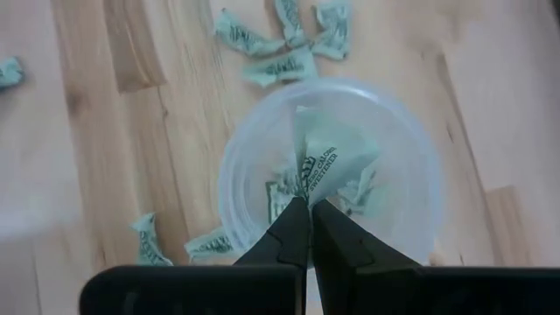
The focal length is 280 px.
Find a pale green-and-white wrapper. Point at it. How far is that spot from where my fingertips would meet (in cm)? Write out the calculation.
Where the fingertips would meet: at (308, 206), depth: about 10.9 cm
Pale green-and-white wrapper: at (238, 36), depth: about 22.2 cm
Forward = object depth - fingertip depth = 22.2 - 10.9 = 11.3 cm
Right of the fingertips: about -4.4 cm
Down from the fingertips: about -11.4 cm
Distance = sqrt(forward^2 + right^2 + down^2) = sqrt(11.3^2 + (-4.4)^2 + (-11.4)^2) = 16.6 cm
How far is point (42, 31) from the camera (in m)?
0.233
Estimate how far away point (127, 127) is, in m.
0.224
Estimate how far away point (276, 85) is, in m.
0.217
